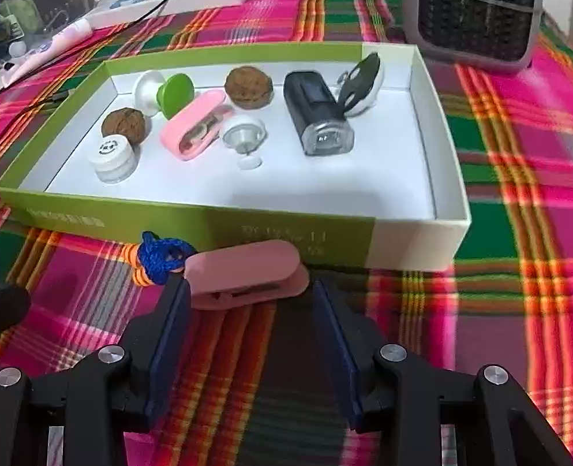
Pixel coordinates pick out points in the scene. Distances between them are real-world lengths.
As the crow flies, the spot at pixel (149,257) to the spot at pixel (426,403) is twelve centimetres.
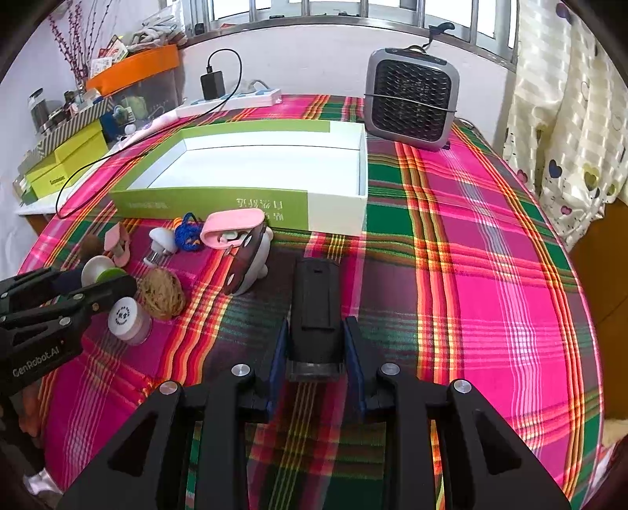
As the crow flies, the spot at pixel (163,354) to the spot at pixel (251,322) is six centimetres.
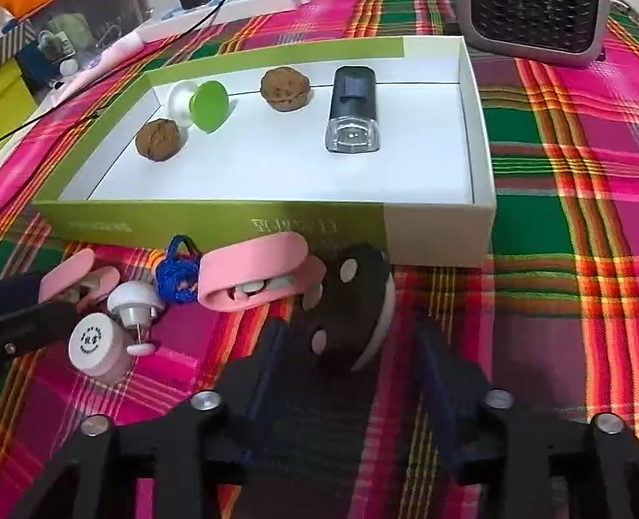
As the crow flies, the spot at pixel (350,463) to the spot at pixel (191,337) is eight centimetres.
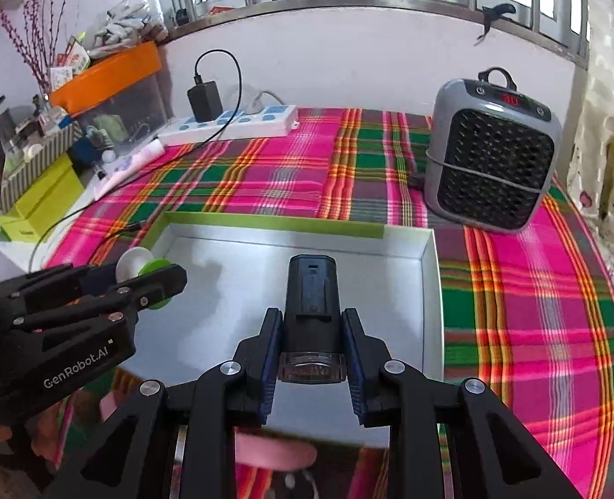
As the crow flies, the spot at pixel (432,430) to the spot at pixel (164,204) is thirty-four centimetres.
